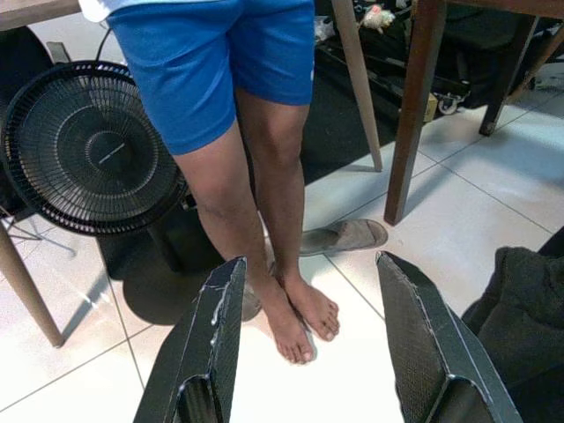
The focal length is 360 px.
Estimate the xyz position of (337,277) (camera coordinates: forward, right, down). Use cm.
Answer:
(93.9, 13.5, 17.5)

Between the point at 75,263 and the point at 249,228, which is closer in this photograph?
the point at 249,228

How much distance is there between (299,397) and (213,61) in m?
0.664

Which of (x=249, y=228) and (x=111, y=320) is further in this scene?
(x=111, y=320)

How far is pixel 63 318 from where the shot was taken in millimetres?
918

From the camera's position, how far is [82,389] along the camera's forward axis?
793 millimetres

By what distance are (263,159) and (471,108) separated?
43.20 inches

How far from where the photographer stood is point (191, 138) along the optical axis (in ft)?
1.624

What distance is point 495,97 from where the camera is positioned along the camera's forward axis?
1204 mm

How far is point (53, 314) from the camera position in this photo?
92.9cm

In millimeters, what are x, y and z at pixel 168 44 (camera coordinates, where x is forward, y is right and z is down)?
(434, -143, -201)

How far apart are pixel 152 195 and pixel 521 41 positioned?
112.5 cm

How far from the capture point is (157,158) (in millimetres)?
701

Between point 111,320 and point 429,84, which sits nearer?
point 429,84

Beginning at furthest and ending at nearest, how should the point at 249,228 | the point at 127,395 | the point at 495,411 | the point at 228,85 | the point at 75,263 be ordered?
1. the point at 75,263
2. the point at 127,395
3. the point at 249,228
4. the point at 228,85
5. the point at 495,411

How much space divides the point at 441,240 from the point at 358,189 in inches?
11.46

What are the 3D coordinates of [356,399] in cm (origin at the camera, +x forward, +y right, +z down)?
(73.8, 14.4, 39.1)

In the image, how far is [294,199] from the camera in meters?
0.725

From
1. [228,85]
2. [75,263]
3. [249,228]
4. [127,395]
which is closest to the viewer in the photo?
[228,85]

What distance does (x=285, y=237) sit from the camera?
768 mm

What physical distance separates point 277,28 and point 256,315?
25.07 inches

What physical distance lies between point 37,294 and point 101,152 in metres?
0.388

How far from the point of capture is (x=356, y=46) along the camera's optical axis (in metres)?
0.914
